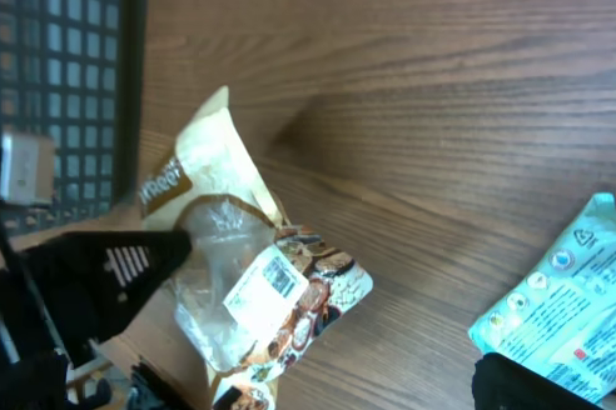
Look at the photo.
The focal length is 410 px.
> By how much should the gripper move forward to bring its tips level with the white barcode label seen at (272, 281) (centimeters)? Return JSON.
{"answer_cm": 12.6}
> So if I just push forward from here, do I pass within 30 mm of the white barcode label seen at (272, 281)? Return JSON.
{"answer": false}
